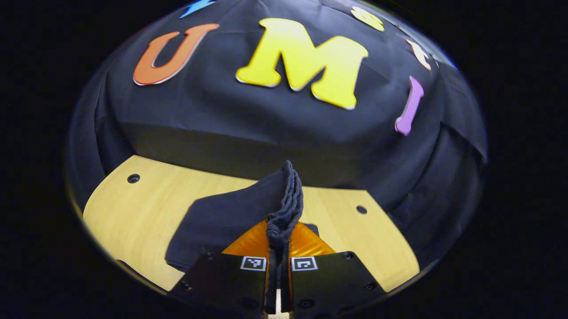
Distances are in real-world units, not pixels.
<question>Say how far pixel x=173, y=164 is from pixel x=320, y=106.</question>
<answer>It's about 50.8 centimeters.</answer>
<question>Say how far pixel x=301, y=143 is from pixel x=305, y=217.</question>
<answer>It's about 22.4 centimeters.</answer>
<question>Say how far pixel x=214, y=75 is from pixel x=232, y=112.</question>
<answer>It's about 13.0 centimeters.</answer>
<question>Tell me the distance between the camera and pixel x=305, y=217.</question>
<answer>Close to 34.3 centimeters.</answer>
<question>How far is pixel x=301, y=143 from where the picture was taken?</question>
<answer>It's 38.1 centimeters away.</answer>
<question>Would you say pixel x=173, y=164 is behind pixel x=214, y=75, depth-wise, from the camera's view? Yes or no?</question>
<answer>Yes</answer>
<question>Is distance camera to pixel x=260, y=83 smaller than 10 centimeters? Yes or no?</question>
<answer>No</answer>
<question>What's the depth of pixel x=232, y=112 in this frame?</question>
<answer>31.9 centimeters, roughly.</answer>
